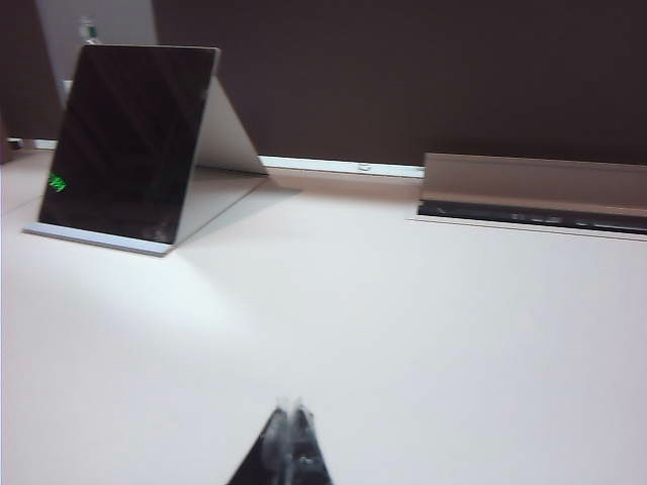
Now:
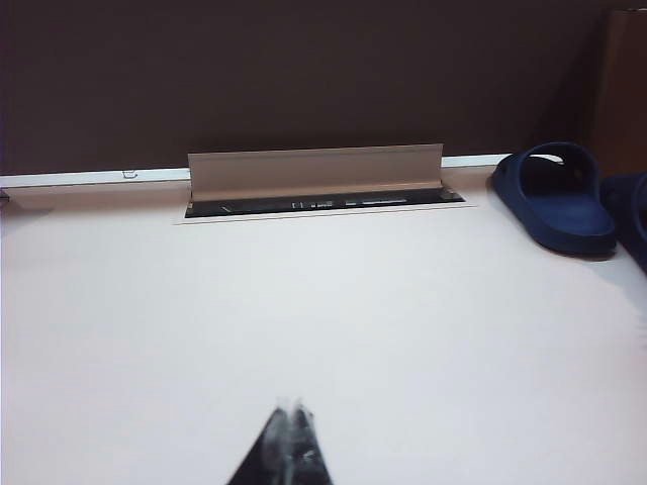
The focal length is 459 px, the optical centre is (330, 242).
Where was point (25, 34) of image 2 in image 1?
[308, 35]
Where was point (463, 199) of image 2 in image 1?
out of view
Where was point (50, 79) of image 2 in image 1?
[319, 76]
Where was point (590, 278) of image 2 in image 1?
out of view
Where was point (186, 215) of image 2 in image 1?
[418, 212]
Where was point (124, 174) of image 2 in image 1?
[361, 166]
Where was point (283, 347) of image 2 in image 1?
[523, 364]
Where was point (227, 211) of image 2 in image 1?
[457, 214]
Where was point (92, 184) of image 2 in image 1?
[333, 172]
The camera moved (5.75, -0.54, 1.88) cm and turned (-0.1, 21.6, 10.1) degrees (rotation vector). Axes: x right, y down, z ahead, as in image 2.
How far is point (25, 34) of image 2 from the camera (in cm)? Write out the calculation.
Same point in image 1: (308, 35)
Lens distortion: small
Corrected for the turn = (308, 35) rotated by (0.1, -21.6, -10.1) degrees = (81, 35)
Parallax in x = 81 − 25 = 56 px
Pixels from centre = 81 − 330 = -249 px
Depth = (focal length × move right − pixels from centre × move ahead) / parallax = (459 × 5.75 − (-249) × 1.88) / 56 = (2639.25 − (-468.12)) / 56 = 3107.37 / 56 = 55.5 cm
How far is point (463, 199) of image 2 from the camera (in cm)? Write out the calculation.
Same point in image 1: out of view, so can't triangulate
Estimated depth ≈ 61.4 cm
